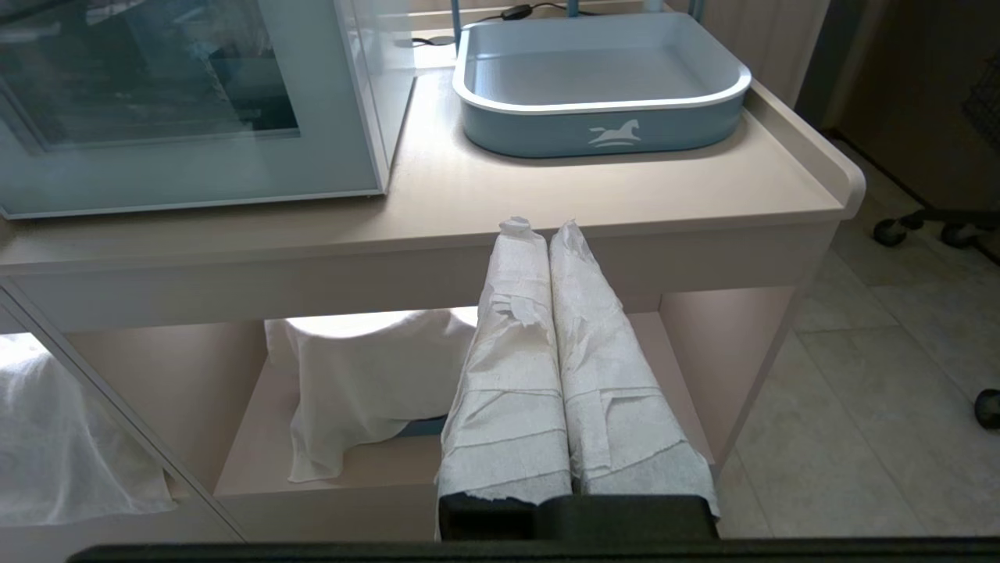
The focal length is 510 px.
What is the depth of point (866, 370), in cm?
141.6
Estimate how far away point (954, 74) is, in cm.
176.9
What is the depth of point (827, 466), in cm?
122.7
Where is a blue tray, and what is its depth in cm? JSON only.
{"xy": [601, 85], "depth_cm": 72.2}
